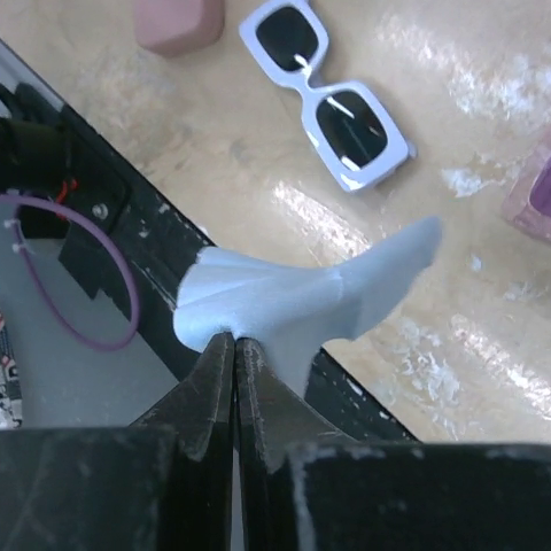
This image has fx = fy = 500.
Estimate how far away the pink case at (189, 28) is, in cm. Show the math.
Physical size ≈ 7.0 cm
Edge pixels: (134, 28), (222, 28)
Size in the image = 222 - 134 = 88 px
Distance from the camera = focal length * physical size / size in the image = 500 * 7.0 / 88 = 39.8 cm
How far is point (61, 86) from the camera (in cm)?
49.0
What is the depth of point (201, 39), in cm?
37.0
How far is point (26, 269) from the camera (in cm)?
53.6
